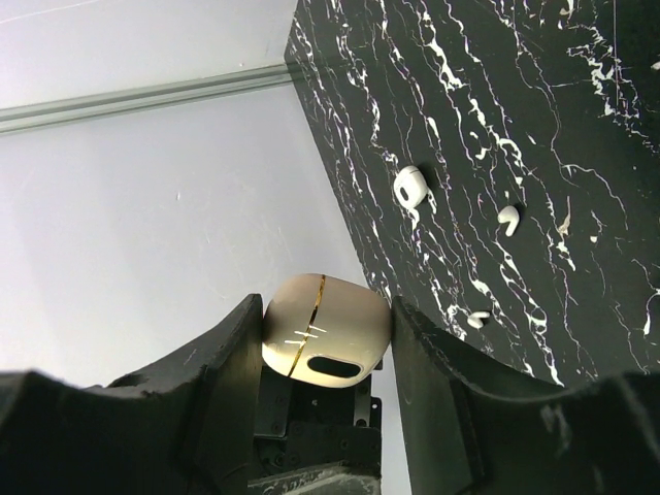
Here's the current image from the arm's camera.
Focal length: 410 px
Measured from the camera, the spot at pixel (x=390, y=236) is 62.5 cm away.
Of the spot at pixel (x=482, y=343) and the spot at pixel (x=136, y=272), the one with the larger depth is the spot at pixel (x=136, y=272).
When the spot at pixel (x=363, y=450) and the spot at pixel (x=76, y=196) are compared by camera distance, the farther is the spot at pixel (x=76, y=196).
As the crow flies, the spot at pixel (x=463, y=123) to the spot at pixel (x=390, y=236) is 24.7 cm.
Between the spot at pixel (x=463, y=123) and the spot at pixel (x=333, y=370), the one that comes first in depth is the spot at pixel (x=333, y=370).
